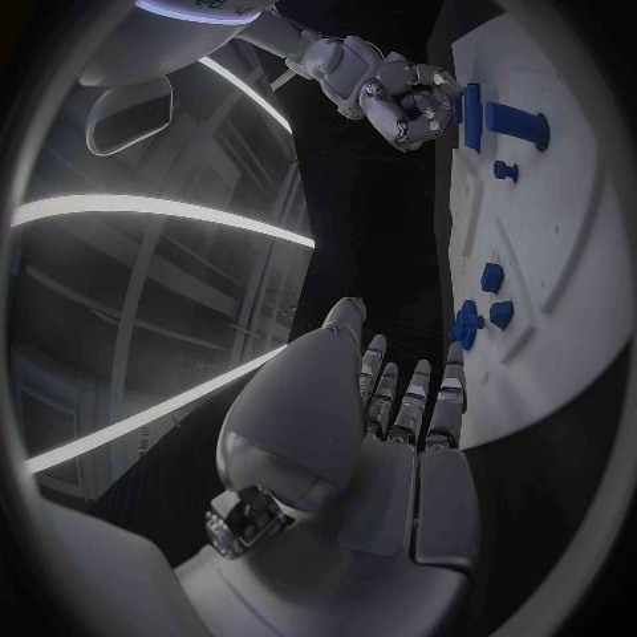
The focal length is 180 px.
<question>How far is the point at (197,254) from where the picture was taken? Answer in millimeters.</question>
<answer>1820</answer>
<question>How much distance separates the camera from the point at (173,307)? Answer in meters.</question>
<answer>1.713</answer>
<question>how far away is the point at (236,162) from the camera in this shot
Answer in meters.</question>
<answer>2.100</answer>
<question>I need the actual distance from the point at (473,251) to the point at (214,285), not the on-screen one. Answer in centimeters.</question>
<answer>251.8</answer>
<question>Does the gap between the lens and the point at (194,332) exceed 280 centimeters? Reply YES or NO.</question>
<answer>NO</answer>
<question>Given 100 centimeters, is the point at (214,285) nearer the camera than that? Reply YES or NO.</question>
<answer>NO</answer>
